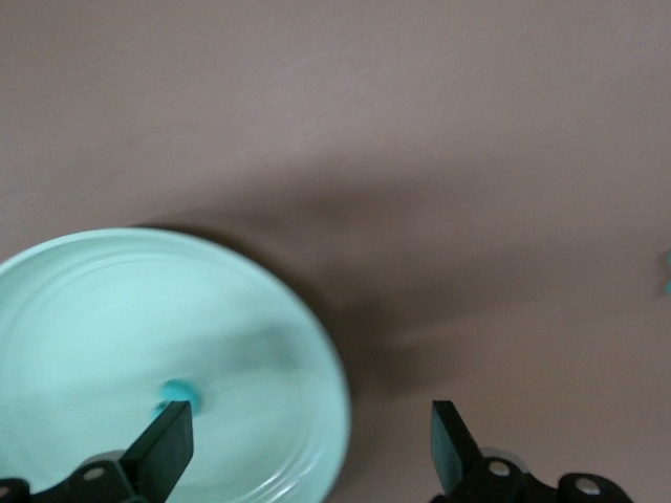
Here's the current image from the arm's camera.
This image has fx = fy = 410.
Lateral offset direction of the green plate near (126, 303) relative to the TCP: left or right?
Left, as far as I can tell.
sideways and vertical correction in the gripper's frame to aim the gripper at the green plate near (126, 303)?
Shift 0.097 m left and 0.035 m up.
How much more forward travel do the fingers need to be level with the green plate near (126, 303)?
0.042 m forward.
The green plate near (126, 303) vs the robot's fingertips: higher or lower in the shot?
In the shot, the green plate near (126, 303) appears higher than the robot's fingertips.
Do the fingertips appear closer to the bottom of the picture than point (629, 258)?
Yes.
